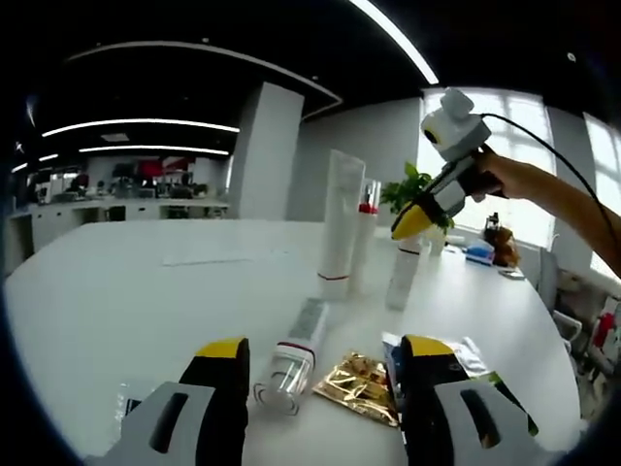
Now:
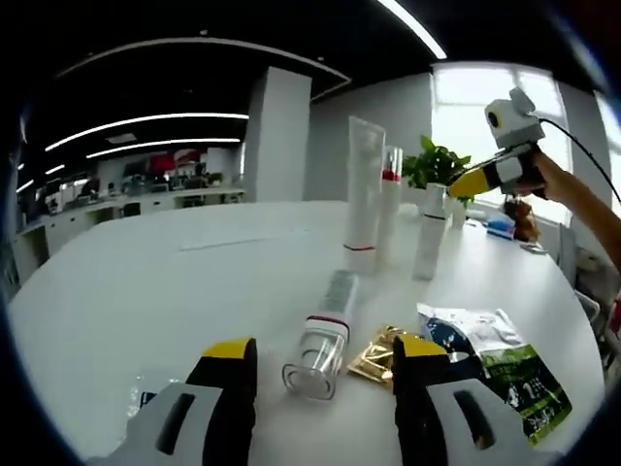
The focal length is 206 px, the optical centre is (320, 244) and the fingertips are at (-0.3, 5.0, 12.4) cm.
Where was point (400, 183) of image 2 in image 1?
[377, 214]
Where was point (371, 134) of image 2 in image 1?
[350, 167]
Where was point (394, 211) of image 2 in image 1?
[369, 242]
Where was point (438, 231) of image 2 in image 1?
[411, 264]
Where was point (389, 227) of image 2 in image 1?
[363, 257]
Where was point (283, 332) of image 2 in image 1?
[256, 353]
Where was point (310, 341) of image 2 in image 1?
[278, 364]
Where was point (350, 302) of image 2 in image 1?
[318, 329]
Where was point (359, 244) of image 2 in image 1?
[332, 273]
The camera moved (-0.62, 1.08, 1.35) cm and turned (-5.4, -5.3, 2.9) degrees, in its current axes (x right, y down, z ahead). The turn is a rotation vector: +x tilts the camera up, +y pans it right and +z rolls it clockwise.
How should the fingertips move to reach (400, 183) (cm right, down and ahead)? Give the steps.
Match in image 1: (377, 214)
Lens distortion: small
Without the rotation = (377, 214) rotated by (5.4, 5.3, -2.9) degrees = (397, 189)
Parallax in y = 189 - 183 = 6 px, too small to triangulate
Depth ≈ 25.6 cm
Right of the camera ≈ 10.9 cm
Down from the camera ≈ -8.3 cm
From the fingertips = (right, down, depth) - fingertips = (10.9, -8.3, 25.6) - (-0.3, 5.0, 12.4) = (11.2, -13.3, 13.2) cm
Between the fingers? no
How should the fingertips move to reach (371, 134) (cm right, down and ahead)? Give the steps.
Match in image 1: (350, 167)
Lens distortion: too large to triangulate
Depth ≈ 20.1 cm
Right of the camera ≈ 5.7 cm
Down from the camera ≈ -12.2 cm
From the fingertips = (right, down, depth) - fingertips = (5.7, -12.2, 20.1) - (-0.3, 5.0, 12.4) = (6.0, -17.2, 7.7) cm
Between the fingers? no
